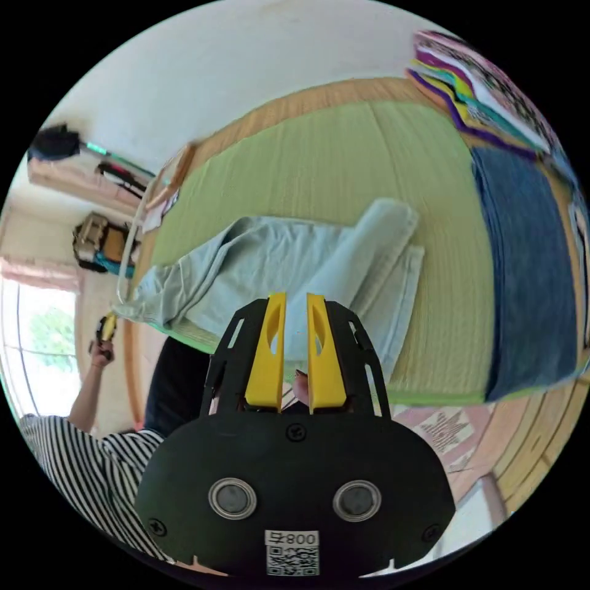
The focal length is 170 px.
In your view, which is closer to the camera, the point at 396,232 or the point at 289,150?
the point at 396,232

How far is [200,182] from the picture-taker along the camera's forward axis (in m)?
0.494

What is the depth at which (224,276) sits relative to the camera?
34.6cm

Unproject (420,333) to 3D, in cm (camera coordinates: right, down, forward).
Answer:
(16.1, 4.5, 19.0)

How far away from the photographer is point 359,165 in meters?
0.249

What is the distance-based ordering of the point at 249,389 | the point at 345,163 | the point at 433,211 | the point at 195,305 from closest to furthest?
the point at 249,389 < the point at 433,211 < the point at 345,163 < the point at 195,305

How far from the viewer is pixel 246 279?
1.040 ft

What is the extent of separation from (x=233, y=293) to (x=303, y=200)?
8.74 inches

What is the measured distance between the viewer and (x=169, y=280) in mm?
436

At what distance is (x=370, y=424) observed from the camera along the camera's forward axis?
0.045 metres

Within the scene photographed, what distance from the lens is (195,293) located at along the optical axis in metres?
0.385

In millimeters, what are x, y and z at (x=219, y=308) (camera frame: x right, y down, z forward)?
(-164, 21, 338)

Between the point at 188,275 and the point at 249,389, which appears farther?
the point at 188,275

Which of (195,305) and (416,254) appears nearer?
(416,254)

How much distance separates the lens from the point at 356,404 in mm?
57

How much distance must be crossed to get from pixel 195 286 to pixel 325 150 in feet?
1.422

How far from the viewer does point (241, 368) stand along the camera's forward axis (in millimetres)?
68

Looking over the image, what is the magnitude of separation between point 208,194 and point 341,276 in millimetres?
507

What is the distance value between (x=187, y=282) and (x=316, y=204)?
0.365m

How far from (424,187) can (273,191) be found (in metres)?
0.292

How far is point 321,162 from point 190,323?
0.467 m

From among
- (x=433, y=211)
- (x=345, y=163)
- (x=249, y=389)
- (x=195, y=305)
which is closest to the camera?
(x=249, y=389)

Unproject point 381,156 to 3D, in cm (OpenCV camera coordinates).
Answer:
(15.7, -26.4, 23.1)
